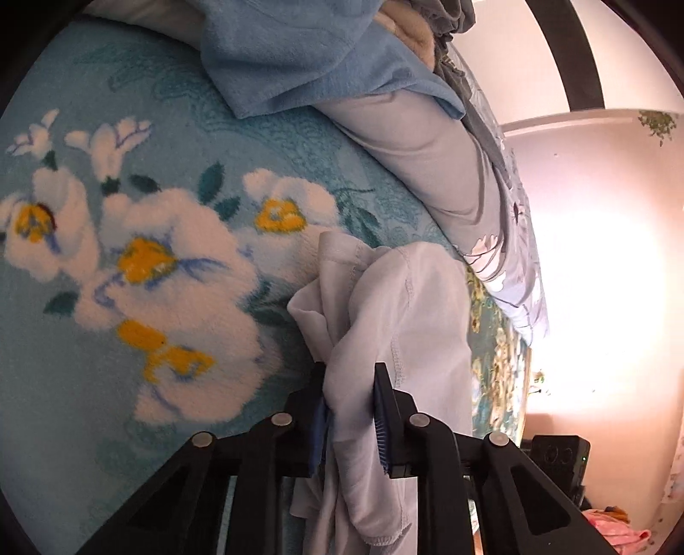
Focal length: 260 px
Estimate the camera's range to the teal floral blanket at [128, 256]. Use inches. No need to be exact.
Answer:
~3 in
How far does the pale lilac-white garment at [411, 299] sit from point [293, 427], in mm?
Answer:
~107 mm
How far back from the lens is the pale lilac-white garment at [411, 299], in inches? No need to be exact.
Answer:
~6 in
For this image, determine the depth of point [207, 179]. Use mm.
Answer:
~116 mm
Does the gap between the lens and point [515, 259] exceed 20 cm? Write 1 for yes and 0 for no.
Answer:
1
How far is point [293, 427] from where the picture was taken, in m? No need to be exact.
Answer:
~0.07 m
